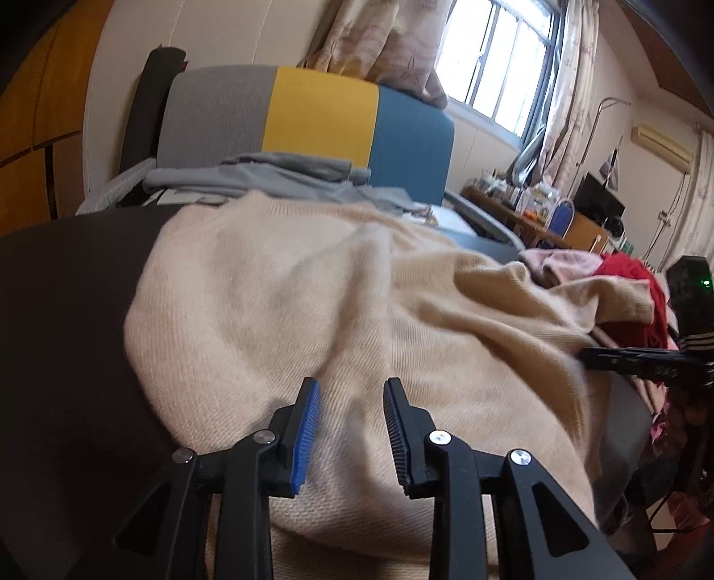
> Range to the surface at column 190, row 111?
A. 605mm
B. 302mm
A. 605mm
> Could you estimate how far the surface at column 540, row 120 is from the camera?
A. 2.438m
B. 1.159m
B. 1.159m
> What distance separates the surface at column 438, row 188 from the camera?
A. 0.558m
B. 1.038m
B. 1.038m
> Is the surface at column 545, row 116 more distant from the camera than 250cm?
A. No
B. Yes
A. No
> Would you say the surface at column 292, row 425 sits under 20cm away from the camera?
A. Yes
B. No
A. Yes
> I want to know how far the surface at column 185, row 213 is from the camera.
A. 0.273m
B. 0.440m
A. 0.273m
